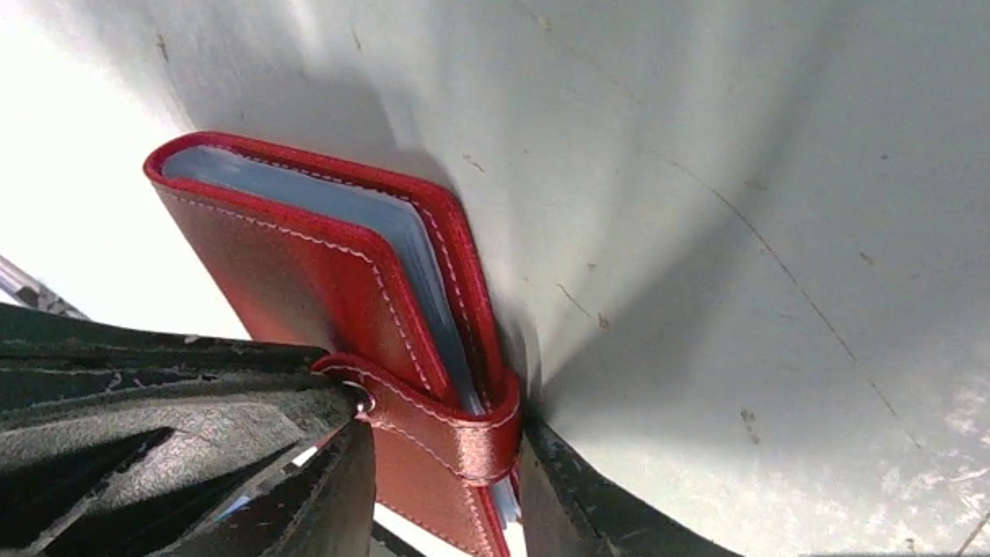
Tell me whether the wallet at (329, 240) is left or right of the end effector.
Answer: Left.
